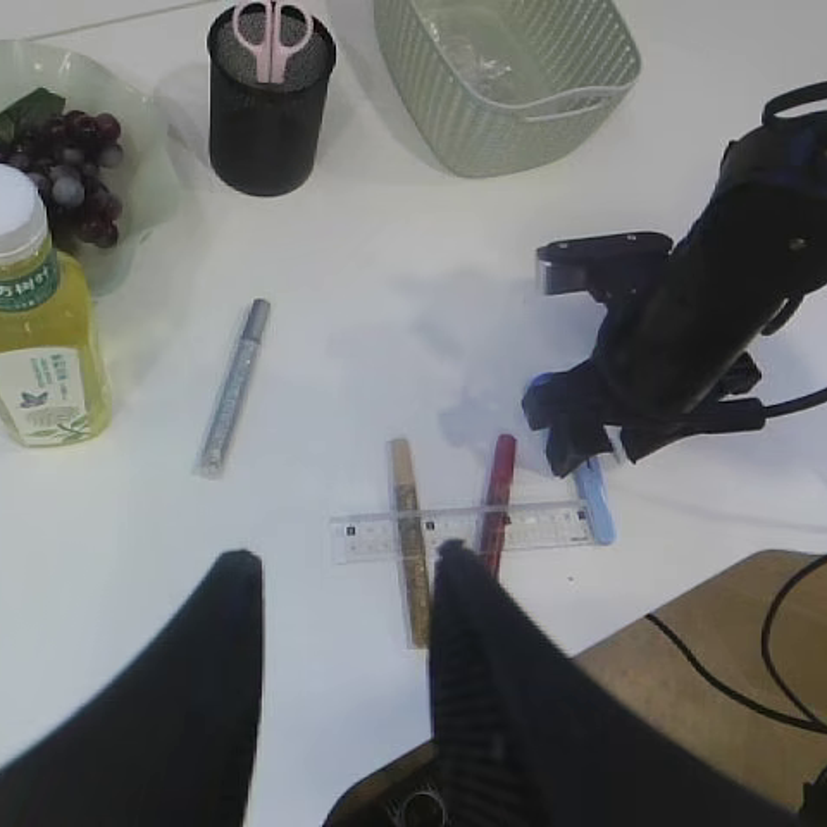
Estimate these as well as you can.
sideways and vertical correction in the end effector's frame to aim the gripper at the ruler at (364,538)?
1 centimetre right, 20 centimetres down.
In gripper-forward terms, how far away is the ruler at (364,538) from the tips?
35 centimetres.
